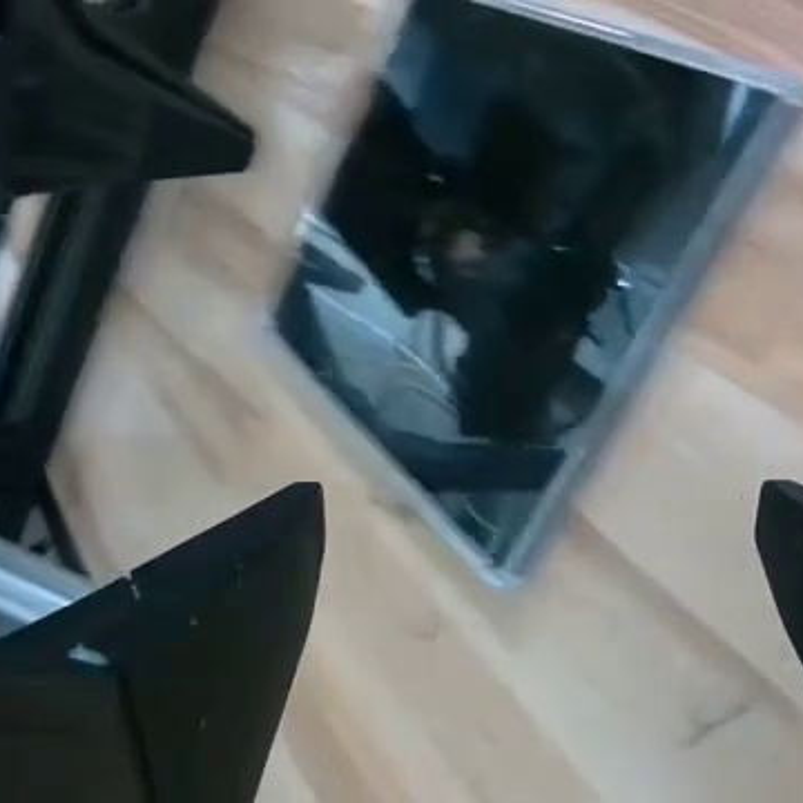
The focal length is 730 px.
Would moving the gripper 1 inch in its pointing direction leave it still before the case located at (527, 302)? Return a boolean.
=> True
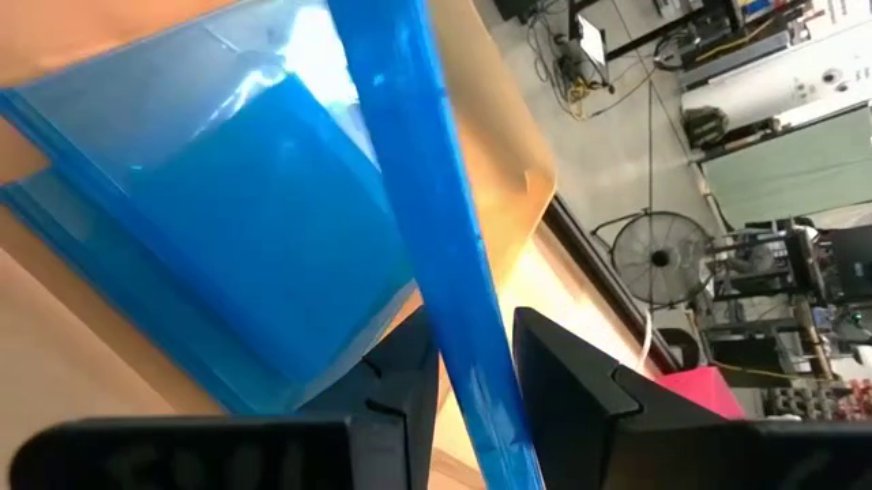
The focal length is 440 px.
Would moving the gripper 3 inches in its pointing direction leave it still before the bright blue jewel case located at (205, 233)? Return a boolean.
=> False
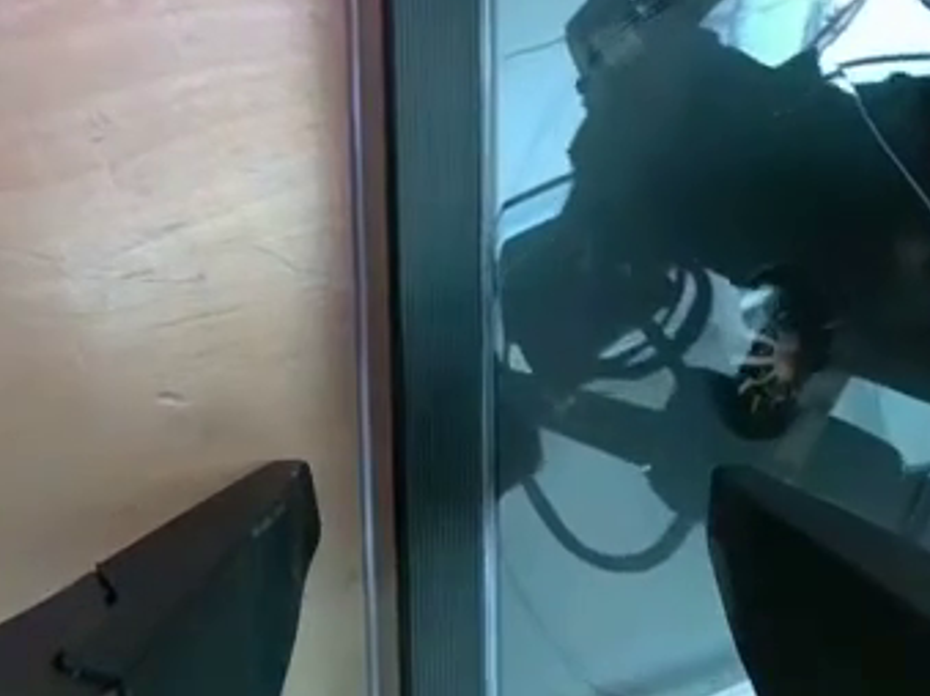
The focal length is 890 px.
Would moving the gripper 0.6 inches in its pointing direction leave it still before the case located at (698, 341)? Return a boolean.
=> True
